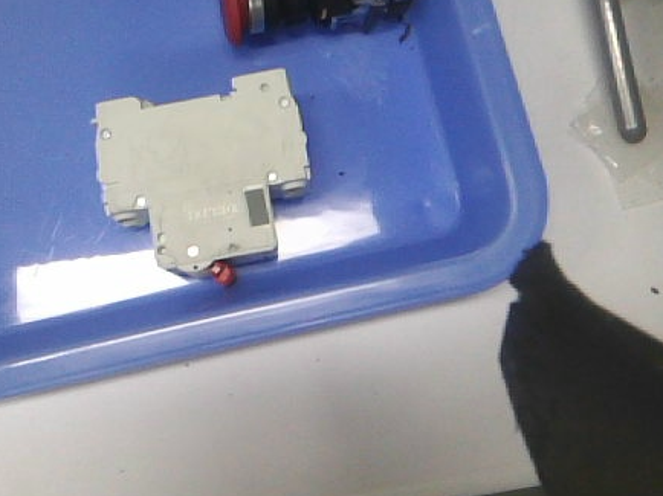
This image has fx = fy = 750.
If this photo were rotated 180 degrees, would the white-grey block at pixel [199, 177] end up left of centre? No
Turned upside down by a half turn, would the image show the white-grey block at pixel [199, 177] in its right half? Yes
